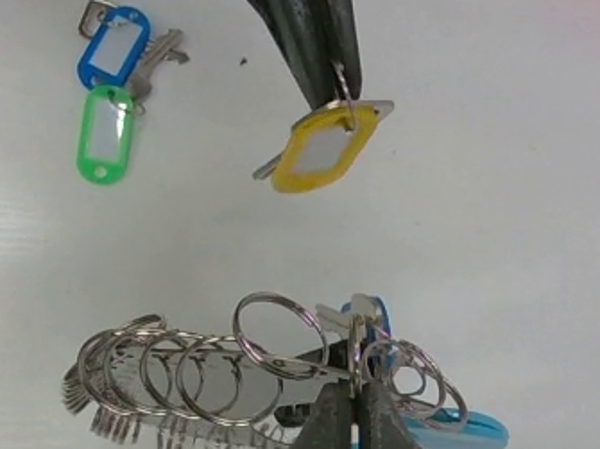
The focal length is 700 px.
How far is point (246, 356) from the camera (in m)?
0.146
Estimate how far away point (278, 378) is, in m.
0.146
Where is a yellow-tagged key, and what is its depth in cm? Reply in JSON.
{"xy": [325, 144], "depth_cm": 16.8}
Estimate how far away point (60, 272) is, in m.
0.312
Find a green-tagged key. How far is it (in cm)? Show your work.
Location: (110, 110)
Opposite edges: (99, 183), (114, 87)
Apparent span = √((114 - 99)² + (183 - 87)²) = 97 px
True span ≈ 4.7 cm
Distance from the camera = focal length · true span / apparent span = 700 · 4.7 / 97 = 33.9 cm
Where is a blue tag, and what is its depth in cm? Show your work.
Location: (119, 45)
Opposite edges: (94, 38), (136, 62)
Apparent span = √((136 - 94)² + (62 - 38)²) = 48 px
True span ≈ 2.2 cm
Distance from the camera = focal length · true span / apparent span = 700 · 2.2 / 48 = 32.1 cm
